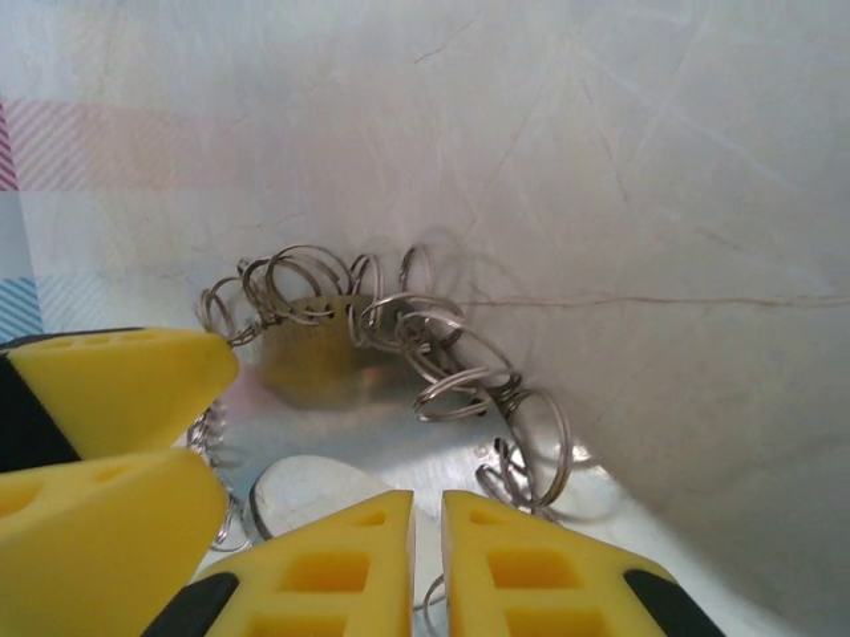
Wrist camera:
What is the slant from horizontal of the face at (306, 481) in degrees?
0°

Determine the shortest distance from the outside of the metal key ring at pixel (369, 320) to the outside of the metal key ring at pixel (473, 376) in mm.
11 millimeters

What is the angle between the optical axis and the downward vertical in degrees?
46°

